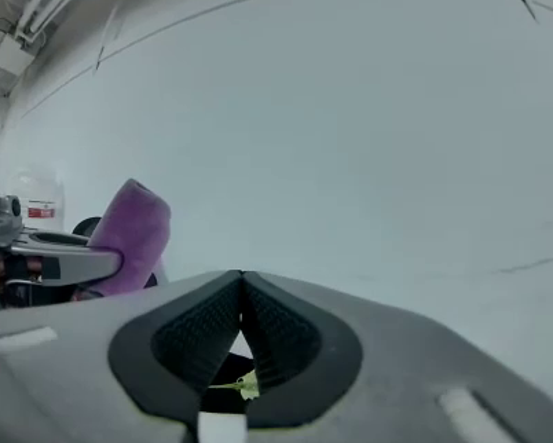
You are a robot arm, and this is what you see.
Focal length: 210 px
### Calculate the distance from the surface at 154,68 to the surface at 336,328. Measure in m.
1.14 meters

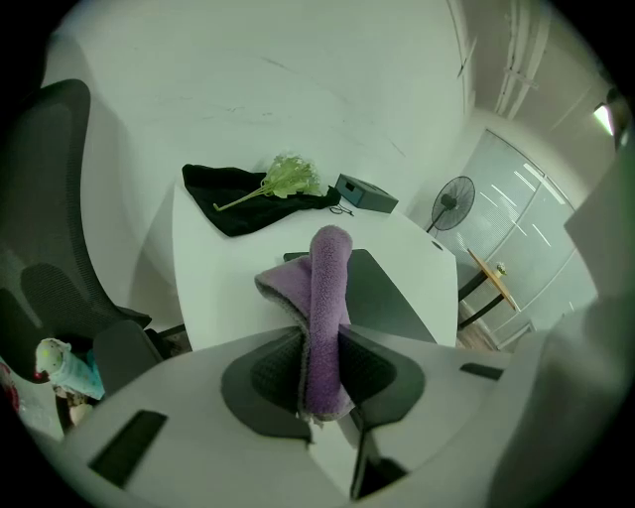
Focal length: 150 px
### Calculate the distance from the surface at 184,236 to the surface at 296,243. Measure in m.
0.16 meters

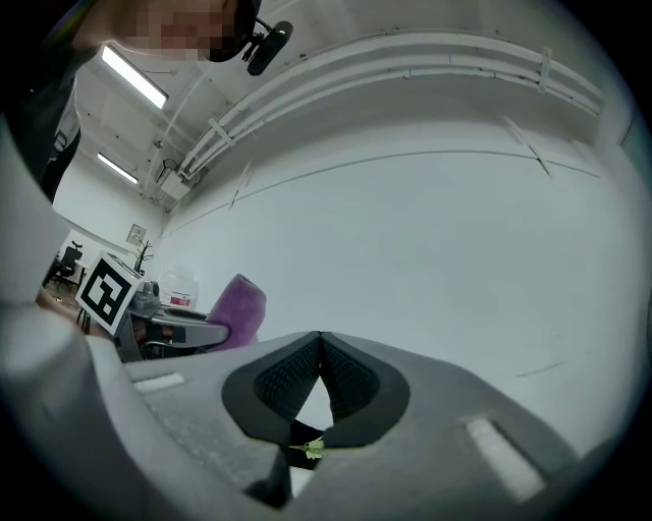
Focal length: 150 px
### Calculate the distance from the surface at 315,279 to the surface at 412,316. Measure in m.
0.42 meters

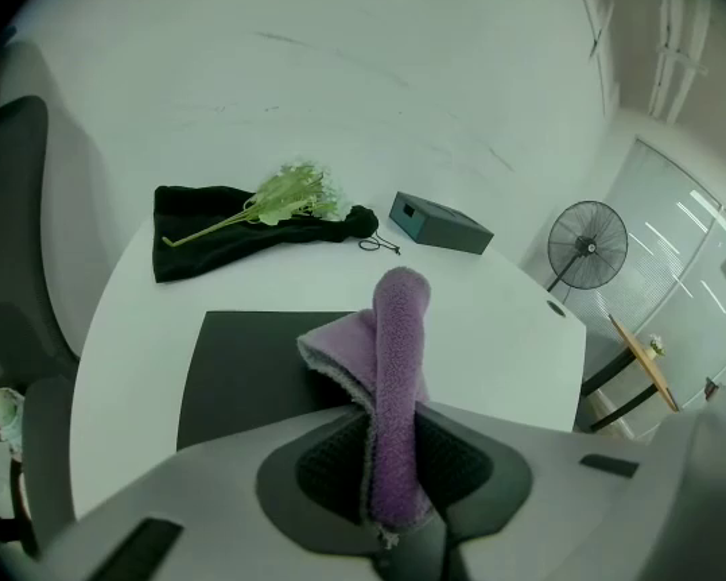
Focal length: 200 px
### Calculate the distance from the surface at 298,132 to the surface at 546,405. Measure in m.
0.58 meters

